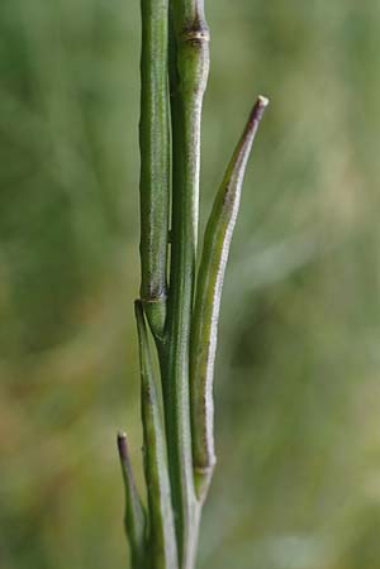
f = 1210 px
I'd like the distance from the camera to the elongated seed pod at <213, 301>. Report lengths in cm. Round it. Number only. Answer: 8
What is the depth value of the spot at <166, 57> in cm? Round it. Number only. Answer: 7
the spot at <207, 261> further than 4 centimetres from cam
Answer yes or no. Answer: yes
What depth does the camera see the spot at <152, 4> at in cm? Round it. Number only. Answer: 7
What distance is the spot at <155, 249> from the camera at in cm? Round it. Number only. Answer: 8
